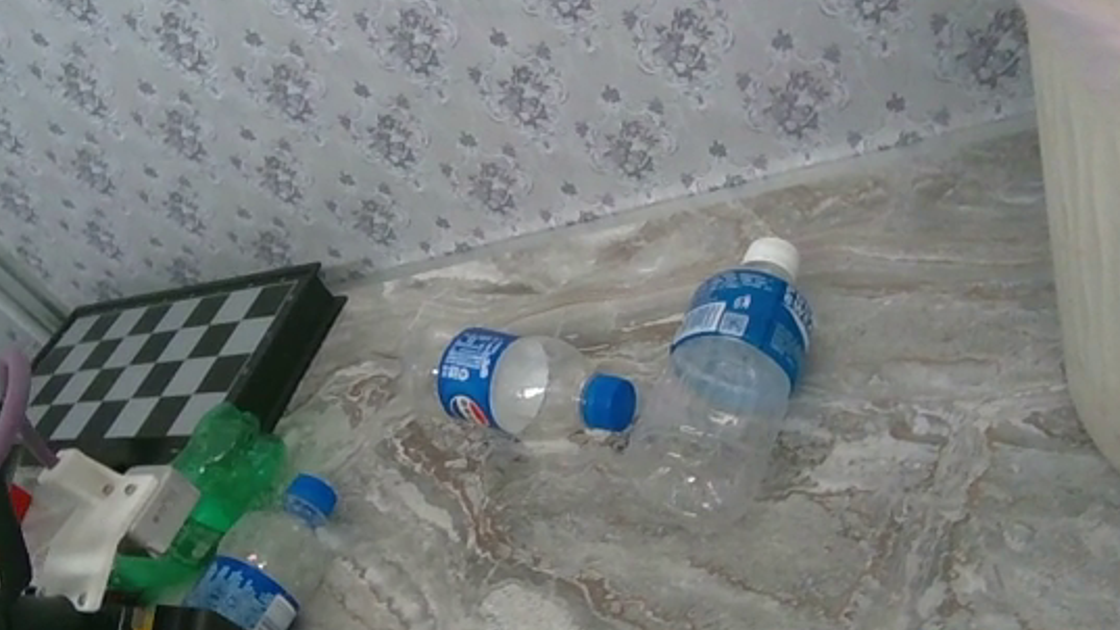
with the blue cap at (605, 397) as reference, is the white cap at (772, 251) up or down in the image up
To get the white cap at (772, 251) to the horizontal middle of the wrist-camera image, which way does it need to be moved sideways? left
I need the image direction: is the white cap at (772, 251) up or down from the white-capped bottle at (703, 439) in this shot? up
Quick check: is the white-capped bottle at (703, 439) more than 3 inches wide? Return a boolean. false
